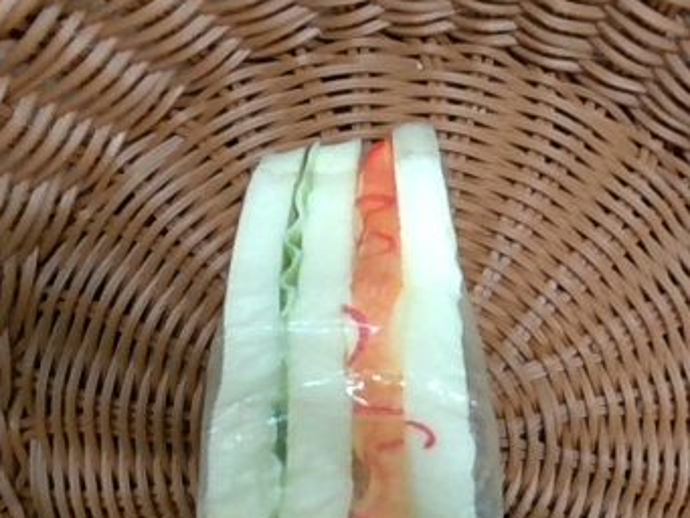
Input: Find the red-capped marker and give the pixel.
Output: no red-capped marker in this image
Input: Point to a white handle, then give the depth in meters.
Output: not in frame
Input: Find the sandwich and give the pixel.
Output: [342, 488]
